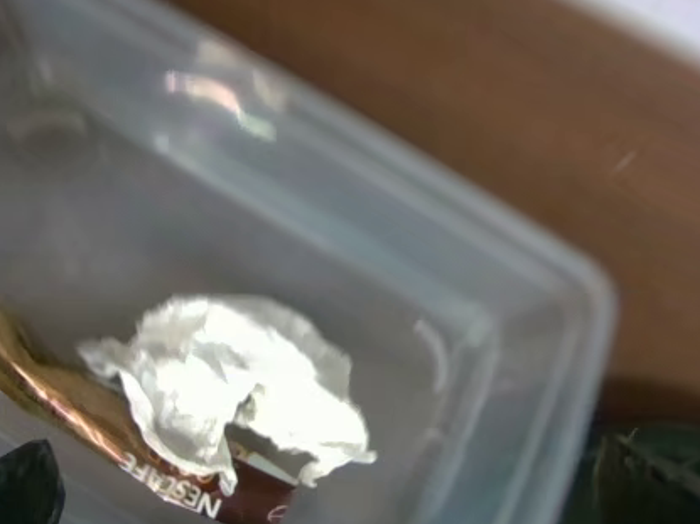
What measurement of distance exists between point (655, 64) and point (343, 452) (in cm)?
38.3

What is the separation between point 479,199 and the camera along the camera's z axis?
0.739ft

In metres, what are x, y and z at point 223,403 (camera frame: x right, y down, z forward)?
(-0.053, 0.060, 0.227)

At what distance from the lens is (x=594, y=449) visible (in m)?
0.301

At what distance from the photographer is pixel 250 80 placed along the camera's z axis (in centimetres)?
22.8

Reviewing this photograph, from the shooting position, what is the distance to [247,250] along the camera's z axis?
29.9 cm

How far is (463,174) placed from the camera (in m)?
0.355

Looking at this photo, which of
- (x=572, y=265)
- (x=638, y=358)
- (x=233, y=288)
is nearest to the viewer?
(x=572, y=265)

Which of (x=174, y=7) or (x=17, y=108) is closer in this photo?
(x=17, y=108)

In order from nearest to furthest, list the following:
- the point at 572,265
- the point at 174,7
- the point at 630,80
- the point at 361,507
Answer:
the point at 572,265, the point at 361,507, the point at 174,7, the point at 630,80

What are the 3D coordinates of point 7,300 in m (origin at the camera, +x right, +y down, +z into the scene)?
(-0.171, 0.019, 0.265)

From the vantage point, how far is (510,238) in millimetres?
228

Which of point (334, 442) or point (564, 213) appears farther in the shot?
point (564, 213)

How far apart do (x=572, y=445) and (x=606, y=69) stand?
0.324 metres

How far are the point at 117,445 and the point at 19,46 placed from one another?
0.220 metres

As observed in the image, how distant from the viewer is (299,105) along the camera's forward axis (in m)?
0.226

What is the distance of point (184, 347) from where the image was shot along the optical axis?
0.727ft

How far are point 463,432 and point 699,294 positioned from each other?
0.194 meters

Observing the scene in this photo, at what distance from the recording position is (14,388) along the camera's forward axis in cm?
22.8

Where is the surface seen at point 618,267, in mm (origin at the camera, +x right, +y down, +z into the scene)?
(170, 3, 353)

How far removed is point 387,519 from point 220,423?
0.329ft

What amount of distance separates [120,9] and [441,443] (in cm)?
25.5

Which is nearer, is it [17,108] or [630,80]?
[17,108]
